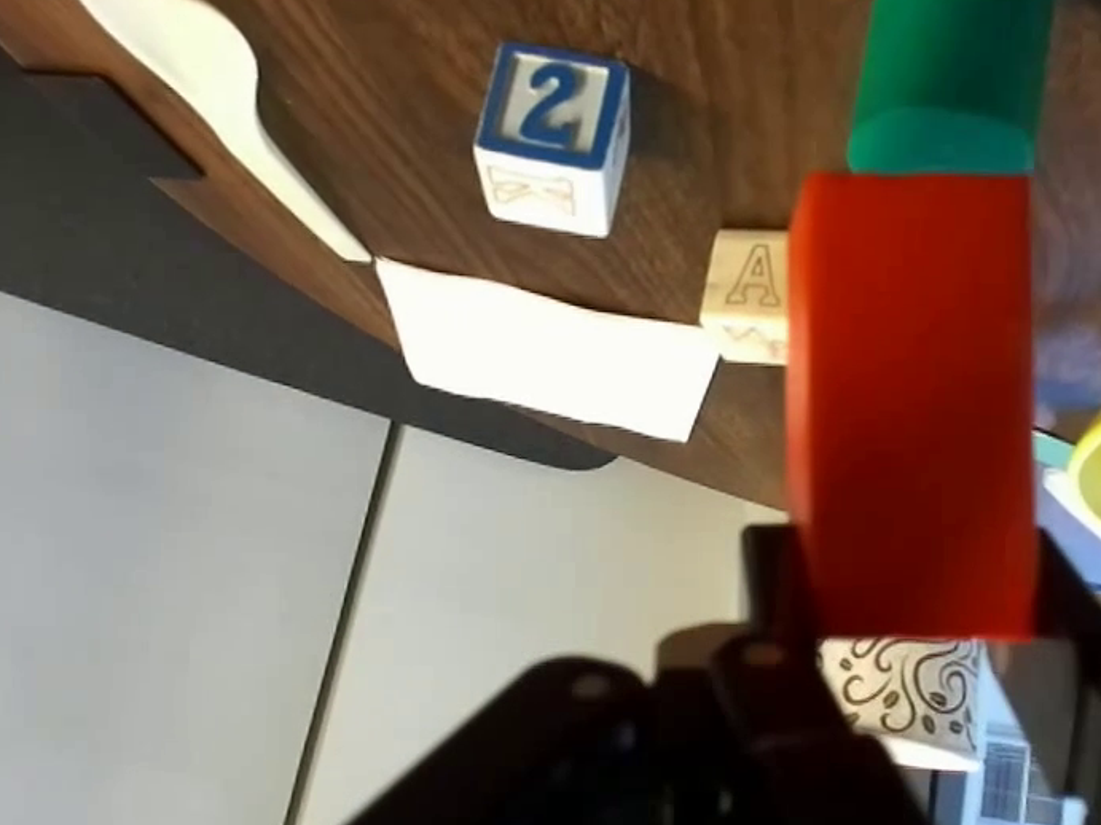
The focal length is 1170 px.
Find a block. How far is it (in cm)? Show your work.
Location: (913, 394)
Opposite edges: (907, 177), (915, 637)
Span in the image = sqrt((915 - 907)^2 + (637 - 177)^2) = 460 px
Real span ≈ 6.0 cm
Depth = focal length * real span / span in the image = 1170 * 6.0 / 460 = 15.3 cm
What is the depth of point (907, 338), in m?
0.151
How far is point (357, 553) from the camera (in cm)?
169.9
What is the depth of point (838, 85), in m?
0.263
